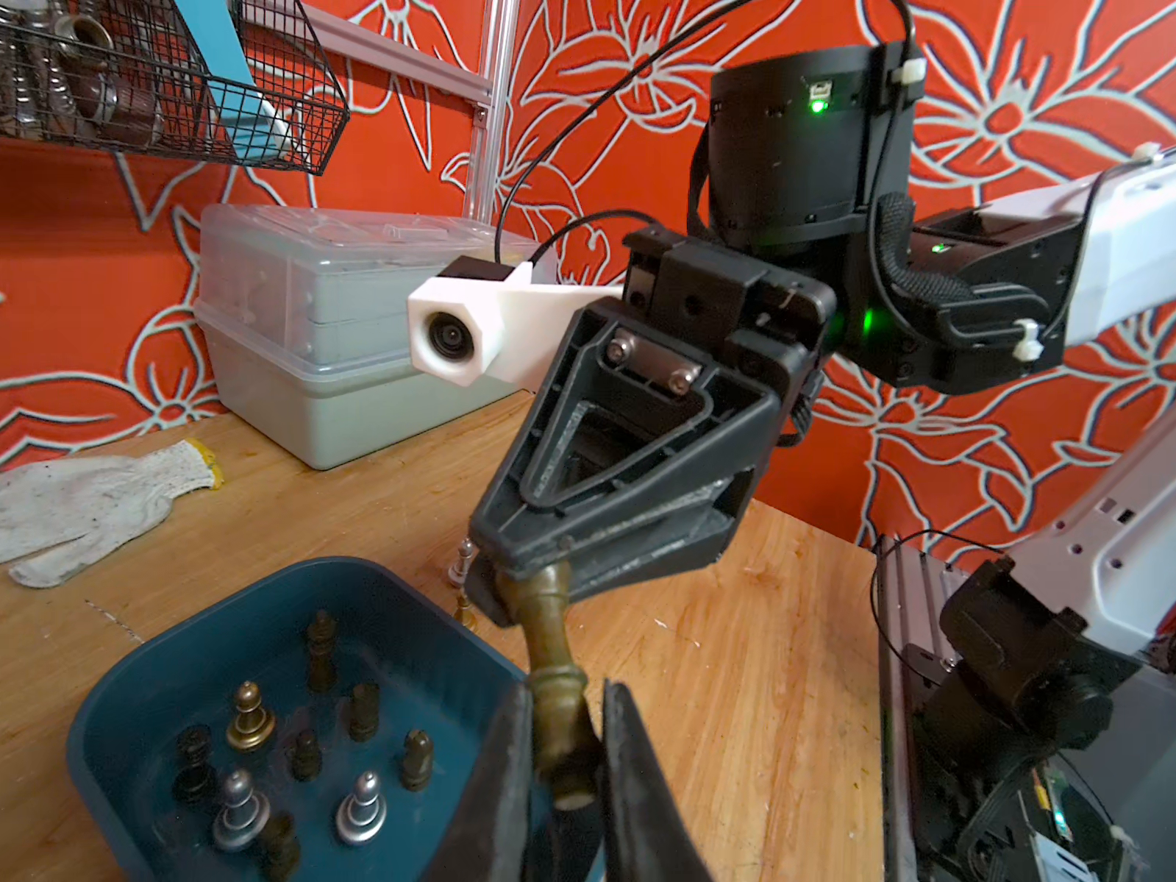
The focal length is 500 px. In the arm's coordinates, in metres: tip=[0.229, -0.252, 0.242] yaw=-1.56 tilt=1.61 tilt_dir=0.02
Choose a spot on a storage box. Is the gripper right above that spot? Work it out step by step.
Storage box: pixel (136, 689)
Where the gripper would land: (560, 706)
Error right in the image ≈ -0.191 m
Error up in the image ≈ 0.113 m
Image right, in the arm's axes = (cos(yaw), sin(yaw)) = (cos(-1.56), sin(-1.56)) = (0.011, -1.000)
Image up, in the arm's axes = (-sin(yaw), cos(yaw)) = (1.000, 0.011)
Move = error right × image right + error up × image up = -0.191 × (0.011, -1.000) + 0.113 × (1.000, 0.011) = (0.111, 0.192) m
Target = tip + move = (0.229, -0.252) + (0.111, 0.192) = (0.340, -0.060) m
Length of the move = √(0.111² + 0.192²) = 0.222 m
Lined up (within 0.02 m)? 0.222 ≥ 0.02, so no
